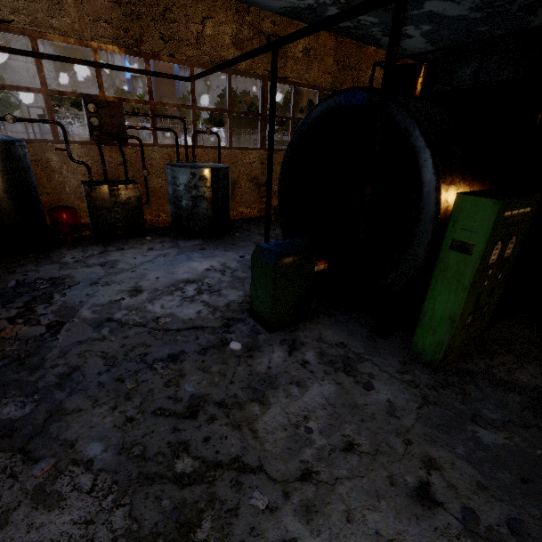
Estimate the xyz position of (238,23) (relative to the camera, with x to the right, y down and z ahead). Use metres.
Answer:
(-1.06, -7.95, 9.09)

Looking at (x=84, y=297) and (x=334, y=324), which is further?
(x=84, y=297)

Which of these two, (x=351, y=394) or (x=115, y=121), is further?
(x=115, y=121)

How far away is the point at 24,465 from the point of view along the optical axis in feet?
8.92

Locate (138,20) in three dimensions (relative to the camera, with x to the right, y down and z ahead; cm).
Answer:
(-363, -687, 774)

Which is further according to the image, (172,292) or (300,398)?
(172,292)

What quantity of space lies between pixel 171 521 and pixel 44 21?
33.9 ft

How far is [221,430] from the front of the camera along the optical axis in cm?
313

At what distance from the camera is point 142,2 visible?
25.1 feet

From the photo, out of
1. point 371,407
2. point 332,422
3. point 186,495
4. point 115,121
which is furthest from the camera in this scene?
point 115,121

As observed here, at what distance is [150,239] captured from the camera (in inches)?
345

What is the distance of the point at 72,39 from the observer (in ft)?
23.7

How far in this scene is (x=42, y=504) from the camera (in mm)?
2442

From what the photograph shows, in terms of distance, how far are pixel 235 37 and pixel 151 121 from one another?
3901mm

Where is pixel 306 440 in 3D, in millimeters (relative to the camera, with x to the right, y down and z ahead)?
(381, 1822, 3067)

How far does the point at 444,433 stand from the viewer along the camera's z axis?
322 centimetres

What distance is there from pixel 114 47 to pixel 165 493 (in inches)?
399

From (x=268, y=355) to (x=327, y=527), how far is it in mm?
2129

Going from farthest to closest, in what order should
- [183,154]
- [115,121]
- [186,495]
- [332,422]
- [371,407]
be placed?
[183,154], [115,121], [371,407], [332,422], [186,495]

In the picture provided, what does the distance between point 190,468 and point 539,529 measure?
309cm

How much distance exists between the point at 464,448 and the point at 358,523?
4.95ft

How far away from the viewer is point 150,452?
9.45 feet

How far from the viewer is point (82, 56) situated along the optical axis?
77602mm
